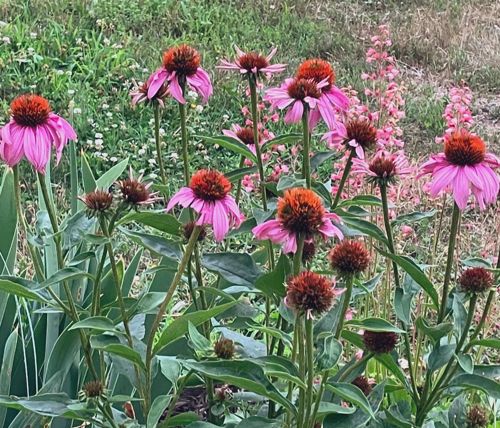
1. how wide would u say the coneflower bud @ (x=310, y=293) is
4 centimeters.
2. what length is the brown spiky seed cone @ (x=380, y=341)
3 centimeters.
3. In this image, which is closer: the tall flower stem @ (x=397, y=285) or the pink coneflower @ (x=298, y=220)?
The pink coneflower.
